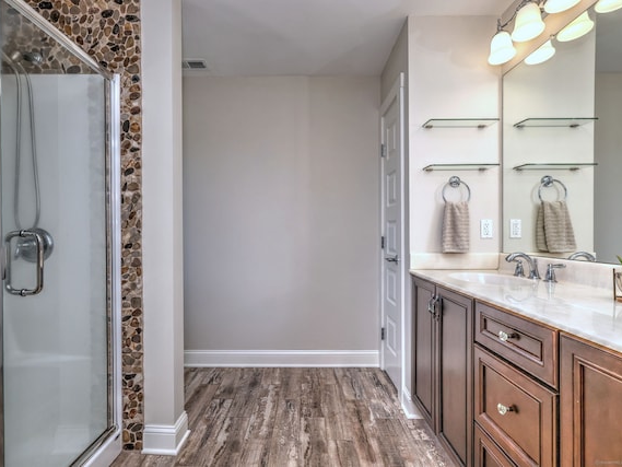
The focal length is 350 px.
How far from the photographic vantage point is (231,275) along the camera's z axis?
3022mm

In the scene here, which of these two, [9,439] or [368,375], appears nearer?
[9,439]

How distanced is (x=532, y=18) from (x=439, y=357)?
67.5 inches

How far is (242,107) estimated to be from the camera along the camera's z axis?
3.01 meters

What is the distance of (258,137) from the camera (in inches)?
119

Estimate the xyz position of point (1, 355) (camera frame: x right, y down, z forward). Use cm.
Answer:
(-107, 43, 121)

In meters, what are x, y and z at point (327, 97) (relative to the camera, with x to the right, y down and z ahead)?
(0.14, -1.16, 3.03)

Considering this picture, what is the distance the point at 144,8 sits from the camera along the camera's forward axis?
6.03ft

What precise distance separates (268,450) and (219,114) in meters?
2.51

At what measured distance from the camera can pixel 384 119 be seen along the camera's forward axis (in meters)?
2.89

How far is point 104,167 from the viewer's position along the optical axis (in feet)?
5.95

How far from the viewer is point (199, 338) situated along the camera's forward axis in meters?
3.03

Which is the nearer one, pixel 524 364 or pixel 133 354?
pixel 524 364

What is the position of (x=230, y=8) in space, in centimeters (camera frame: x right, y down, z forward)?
(-49, -136, 213)

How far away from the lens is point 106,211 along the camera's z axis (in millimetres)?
1817

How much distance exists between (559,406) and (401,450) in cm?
117

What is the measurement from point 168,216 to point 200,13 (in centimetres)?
131

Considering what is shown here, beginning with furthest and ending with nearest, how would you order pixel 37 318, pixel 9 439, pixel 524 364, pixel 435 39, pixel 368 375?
1. pixel 368 375
2. pixel 435 39
3. pixel 37 318
4. pixel 9 439
5. pixel 524 364

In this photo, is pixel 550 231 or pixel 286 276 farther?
pixel 286 276

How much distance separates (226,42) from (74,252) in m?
1.73

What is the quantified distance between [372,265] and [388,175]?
2.52ft

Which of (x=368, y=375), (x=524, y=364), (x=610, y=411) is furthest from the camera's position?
(x=368, y=375)

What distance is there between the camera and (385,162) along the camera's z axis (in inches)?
114
